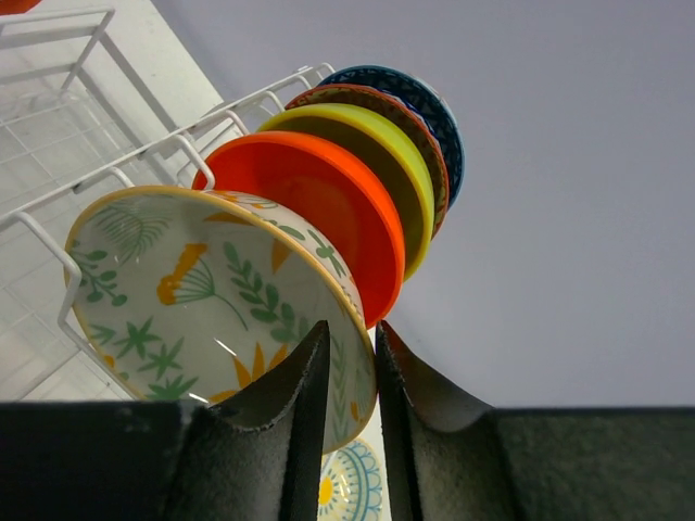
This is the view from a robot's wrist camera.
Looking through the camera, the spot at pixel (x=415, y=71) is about 0.487 metres away.
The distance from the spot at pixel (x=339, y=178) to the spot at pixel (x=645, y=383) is 0.672 metres.
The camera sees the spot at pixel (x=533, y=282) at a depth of 0.602 metres.
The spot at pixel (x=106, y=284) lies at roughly 0.168 metres from the camera.
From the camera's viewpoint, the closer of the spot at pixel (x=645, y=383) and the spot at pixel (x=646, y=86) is the spot at pixel (x=646, y=86).
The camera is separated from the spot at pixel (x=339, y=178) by 0.179 metres.
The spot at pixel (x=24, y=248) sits 0.358 metres from the camera.
